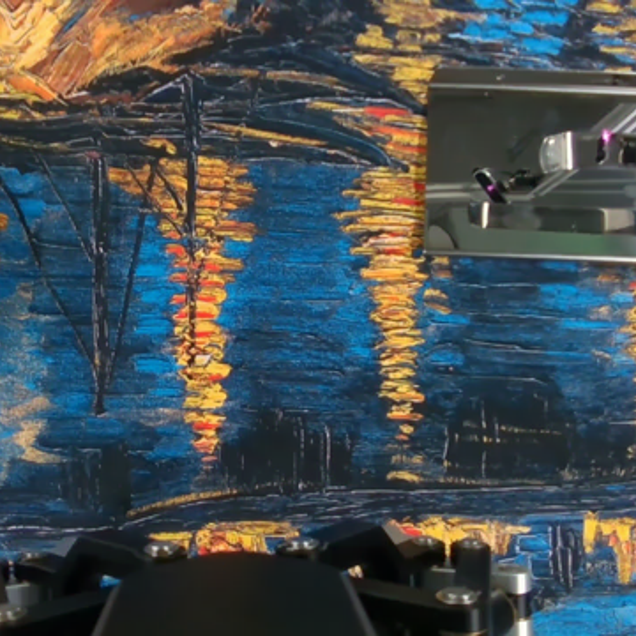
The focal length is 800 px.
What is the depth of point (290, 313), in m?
0.447
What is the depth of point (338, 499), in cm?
45.0
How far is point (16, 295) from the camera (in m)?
0.444
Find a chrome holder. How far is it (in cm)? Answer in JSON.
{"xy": [596, 166], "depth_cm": 37.3}
